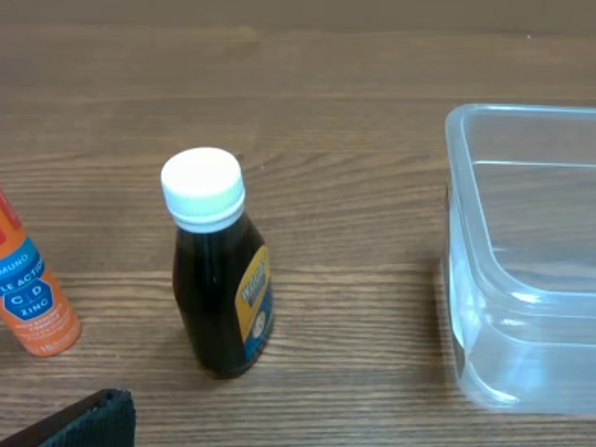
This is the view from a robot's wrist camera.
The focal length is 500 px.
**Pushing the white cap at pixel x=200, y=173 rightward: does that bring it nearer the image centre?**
yes

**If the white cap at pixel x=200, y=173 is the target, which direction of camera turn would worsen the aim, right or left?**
right

